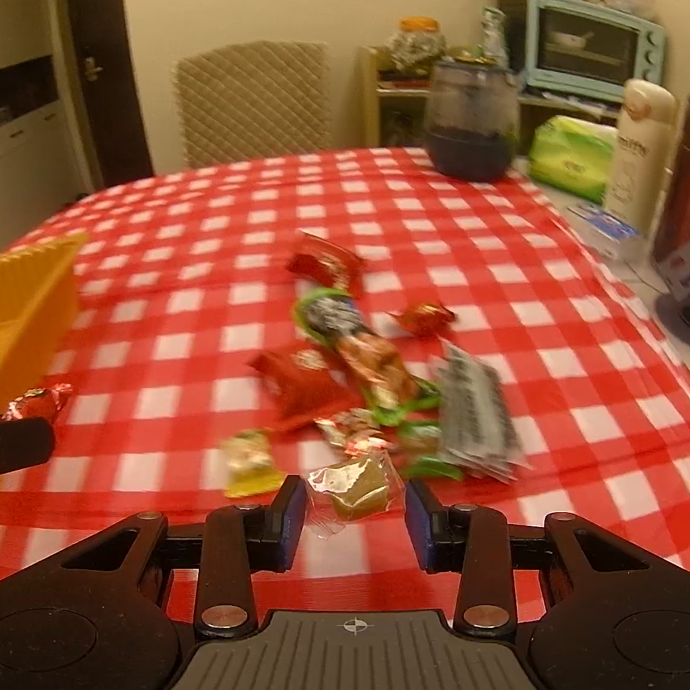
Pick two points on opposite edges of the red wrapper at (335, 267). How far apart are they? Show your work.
Actual size ≈ 5.8 cm
Opposite edges: (294, 250), (362, 278)
Apparent size = √((362 − 294)² + (278 − 250)²) = 74 px
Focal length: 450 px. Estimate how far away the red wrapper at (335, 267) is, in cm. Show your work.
Depth = focal length × actual size ÷ apparent size = 450 × 5.8 ÷ 74 = 35.3 cm
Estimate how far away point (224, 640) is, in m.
0.053
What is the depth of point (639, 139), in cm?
35.7
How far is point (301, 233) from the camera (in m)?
0.431
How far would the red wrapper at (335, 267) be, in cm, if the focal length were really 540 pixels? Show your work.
Depth = focal length × actual size ÷ apparent size = 540 × 5.8 ÷ 74 = 42.3 cm
